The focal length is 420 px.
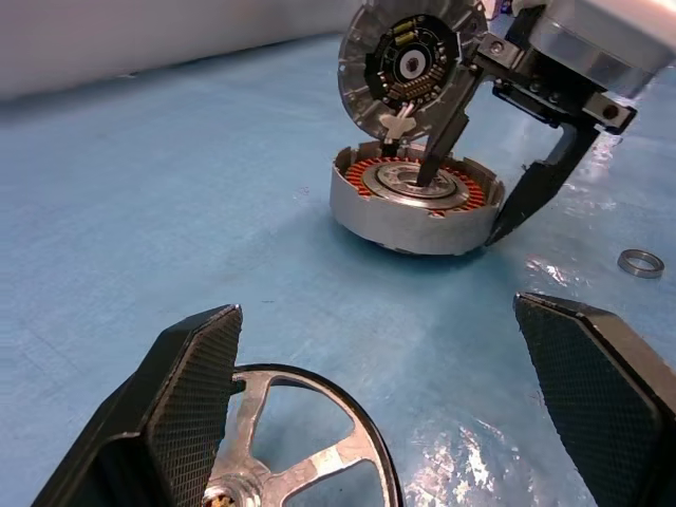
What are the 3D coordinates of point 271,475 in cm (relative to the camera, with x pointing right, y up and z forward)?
(-1.9, -6.3, 12.0)

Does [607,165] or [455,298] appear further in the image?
[607,165]

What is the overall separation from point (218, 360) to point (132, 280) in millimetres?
140

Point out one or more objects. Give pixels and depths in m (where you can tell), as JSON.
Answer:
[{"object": "spoked rotor", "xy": [285, 454], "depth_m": 0.137}, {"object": "tiny dark ring", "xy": [641, 263]}, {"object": "motor housing", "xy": [416, 201], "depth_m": 0.213}]

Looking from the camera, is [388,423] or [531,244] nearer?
[388,423]

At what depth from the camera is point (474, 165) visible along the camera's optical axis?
0.784 feet

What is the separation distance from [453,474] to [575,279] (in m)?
0.132

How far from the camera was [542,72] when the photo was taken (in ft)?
0.571

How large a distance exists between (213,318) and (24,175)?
0.923ft

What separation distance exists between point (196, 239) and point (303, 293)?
2.95 inches

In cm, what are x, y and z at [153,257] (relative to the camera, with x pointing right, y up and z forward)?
(-9.8, 0.0, 22.0)

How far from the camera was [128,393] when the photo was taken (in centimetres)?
6.6

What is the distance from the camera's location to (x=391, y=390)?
6.38 inches

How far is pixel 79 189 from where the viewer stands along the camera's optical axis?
10.69 inches

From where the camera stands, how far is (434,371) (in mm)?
169

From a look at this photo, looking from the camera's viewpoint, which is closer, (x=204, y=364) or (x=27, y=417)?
(x=204, y=364)

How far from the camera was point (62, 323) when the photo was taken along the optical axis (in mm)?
183

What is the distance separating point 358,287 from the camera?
20.6 cm
